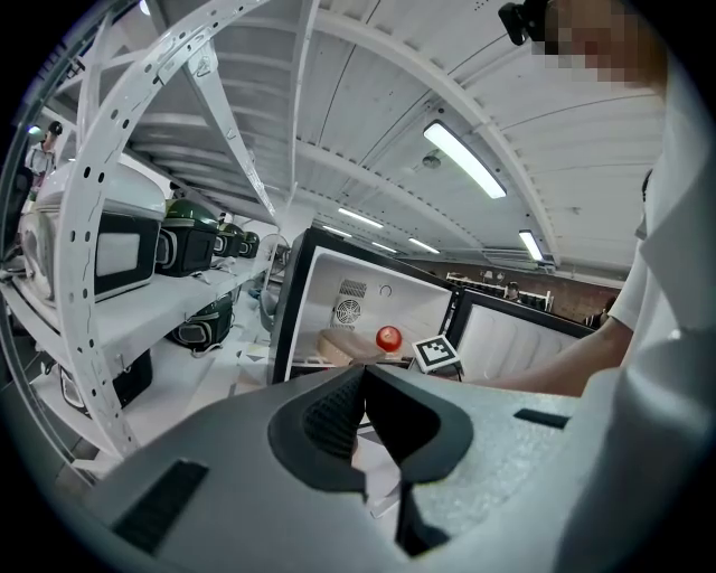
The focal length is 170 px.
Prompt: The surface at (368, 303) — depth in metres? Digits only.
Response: 0.566

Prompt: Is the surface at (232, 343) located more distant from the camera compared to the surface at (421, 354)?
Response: Yep.

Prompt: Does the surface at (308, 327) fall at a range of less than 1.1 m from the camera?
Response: Yep.

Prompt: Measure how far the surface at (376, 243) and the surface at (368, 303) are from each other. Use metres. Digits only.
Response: 4.118

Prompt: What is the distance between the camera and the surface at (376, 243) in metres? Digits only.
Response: 4.497

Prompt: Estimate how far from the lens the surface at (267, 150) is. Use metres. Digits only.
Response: 0.916

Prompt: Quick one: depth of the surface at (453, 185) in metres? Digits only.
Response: 2.155

